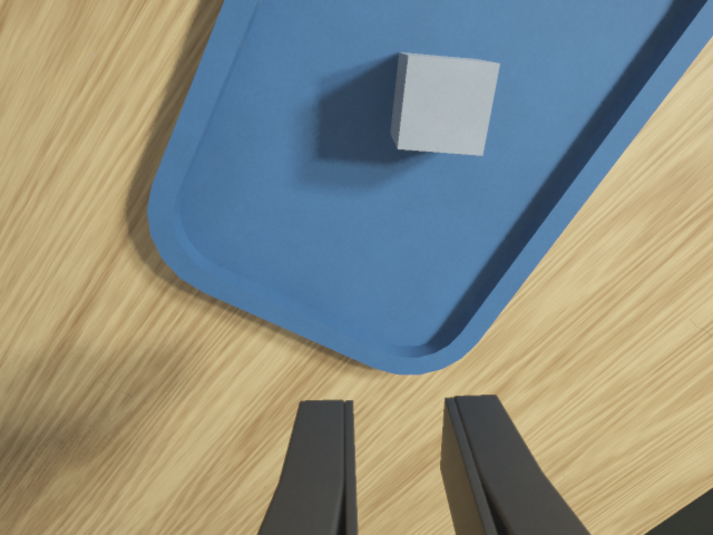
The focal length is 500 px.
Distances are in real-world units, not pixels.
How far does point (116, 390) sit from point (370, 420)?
0.104 meters

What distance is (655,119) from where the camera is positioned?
0.161 m

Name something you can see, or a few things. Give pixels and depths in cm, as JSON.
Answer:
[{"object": "cube", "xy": [442, 103], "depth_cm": 13.2}, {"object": "tray", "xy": [374, 219], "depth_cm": 17.0}]

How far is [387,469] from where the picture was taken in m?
0.223

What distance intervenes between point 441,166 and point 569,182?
0.041 meters

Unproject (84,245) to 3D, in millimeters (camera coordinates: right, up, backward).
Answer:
(-95, 8, -175)

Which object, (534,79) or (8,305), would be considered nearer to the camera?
(534,79)

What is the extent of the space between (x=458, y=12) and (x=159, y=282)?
13.3 centimetres

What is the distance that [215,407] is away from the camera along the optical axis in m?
0.206

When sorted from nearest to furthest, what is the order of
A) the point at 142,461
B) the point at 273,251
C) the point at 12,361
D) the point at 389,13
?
1. the point at 389,13
2. the point at 273,251
3. the point at 12,361
4. the point at 142,461

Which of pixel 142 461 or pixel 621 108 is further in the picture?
pixel 142 461

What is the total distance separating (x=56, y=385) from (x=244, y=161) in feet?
0.402

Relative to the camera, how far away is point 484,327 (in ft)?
0.593

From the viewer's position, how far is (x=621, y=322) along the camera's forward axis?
19.4 cm

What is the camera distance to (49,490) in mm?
224

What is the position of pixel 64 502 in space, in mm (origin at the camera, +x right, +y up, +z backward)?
(-132, -106, -227)

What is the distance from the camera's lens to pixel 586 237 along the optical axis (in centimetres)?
17.8

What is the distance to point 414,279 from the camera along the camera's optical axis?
0.180 metres
